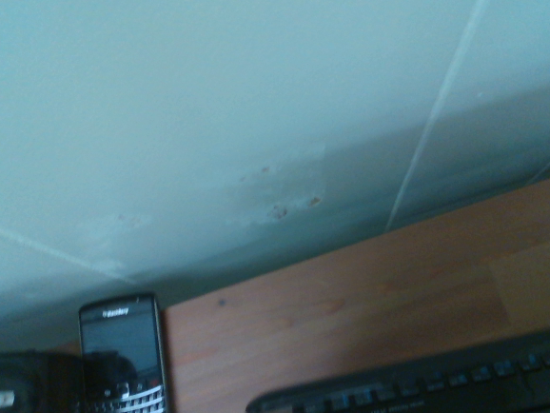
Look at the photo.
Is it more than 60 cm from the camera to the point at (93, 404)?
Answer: no
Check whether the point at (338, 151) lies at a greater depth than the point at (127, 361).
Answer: no
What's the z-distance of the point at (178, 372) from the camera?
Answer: 44.7 cm
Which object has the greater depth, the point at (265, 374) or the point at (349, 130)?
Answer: the point at (265, 374)
